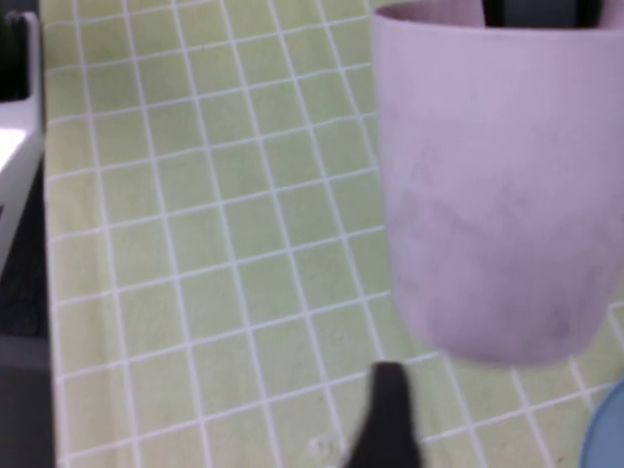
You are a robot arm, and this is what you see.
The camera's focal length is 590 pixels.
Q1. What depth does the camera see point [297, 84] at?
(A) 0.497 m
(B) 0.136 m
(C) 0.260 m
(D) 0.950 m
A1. (A)

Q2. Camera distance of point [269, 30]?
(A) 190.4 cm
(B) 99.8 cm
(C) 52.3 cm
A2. (C)

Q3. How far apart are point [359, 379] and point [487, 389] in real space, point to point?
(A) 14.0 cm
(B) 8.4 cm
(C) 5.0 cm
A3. (B)

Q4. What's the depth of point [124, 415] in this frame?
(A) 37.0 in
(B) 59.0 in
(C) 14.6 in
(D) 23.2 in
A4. (C)

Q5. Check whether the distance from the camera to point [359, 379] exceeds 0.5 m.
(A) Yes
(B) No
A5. (B)

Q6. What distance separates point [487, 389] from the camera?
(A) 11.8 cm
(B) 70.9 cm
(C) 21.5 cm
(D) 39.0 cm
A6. (D)

